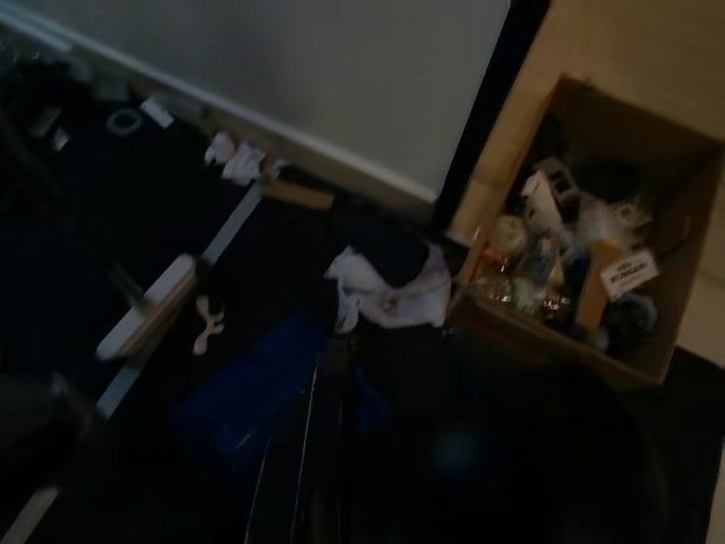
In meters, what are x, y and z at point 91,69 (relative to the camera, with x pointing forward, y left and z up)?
(0.857, 0.511, 0.375)

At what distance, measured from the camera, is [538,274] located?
676 mm

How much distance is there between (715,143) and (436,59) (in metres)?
0.510

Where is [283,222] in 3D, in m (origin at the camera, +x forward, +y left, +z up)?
(0.784, 0.133, 0.077)

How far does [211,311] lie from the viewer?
71.9 cm

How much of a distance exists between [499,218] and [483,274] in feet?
0.302

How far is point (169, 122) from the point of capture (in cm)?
85.2

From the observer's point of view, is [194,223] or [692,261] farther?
[194,223]

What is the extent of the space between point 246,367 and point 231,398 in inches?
1.90

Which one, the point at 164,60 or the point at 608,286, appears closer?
the point at 608,286

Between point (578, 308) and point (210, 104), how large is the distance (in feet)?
2.214

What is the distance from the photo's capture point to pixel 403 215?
788mm

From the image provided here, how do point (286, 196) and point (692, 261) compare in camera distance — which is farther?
point (286, 196)

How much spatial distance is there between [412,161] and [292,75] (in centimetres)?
21.1

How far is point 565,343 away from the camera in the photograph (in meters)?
0.574

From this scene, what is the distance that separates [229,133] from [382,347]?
1.556 feet

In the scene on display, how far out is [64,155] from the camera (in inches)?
32.37

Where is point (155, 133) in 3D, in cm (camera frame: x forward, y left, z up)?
(84.6, 38.3, 25.1)

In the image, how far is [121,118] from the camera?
85.5 cm

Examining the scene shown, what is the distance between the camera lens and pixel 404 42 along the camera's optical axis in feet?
1.635

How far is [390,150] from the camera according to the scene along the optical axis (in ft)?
2.239
